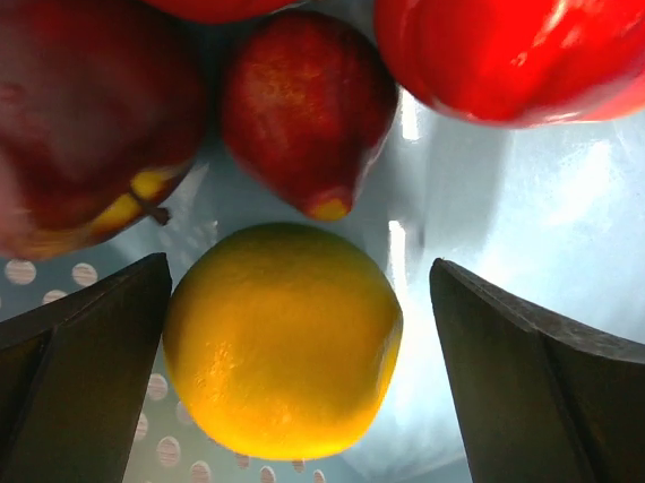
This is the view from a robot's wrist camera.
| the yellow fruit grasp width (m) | 0.066 |
